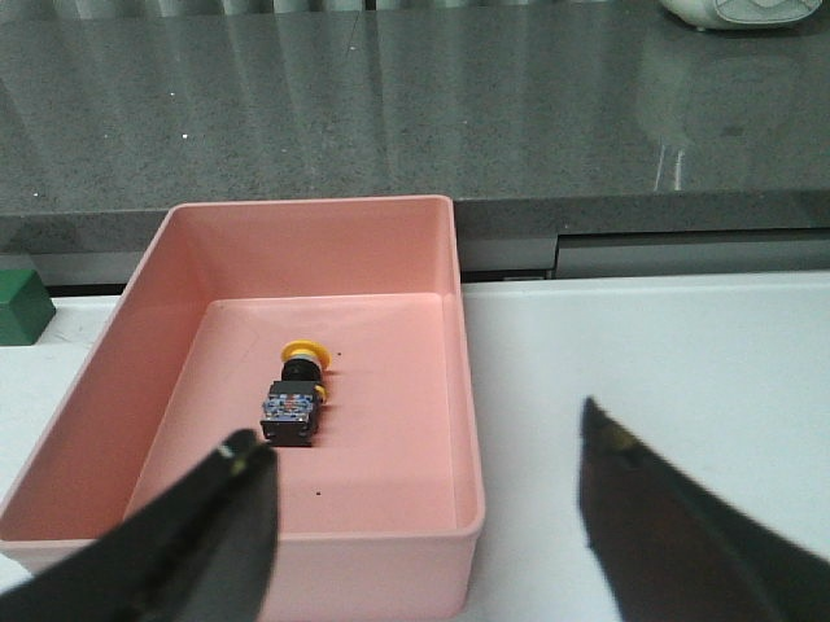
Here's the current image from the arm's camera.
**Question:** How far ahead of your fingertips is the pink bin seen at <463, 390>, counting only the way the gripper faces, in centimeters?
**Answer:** Roughly 23.2 cm

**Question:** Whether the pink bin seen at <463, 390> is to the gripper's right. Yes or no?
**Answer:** Yes

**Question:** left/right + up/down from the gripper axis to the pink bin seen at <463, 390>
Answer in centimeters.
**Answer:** 2.6 cm right, 11.1 cm down

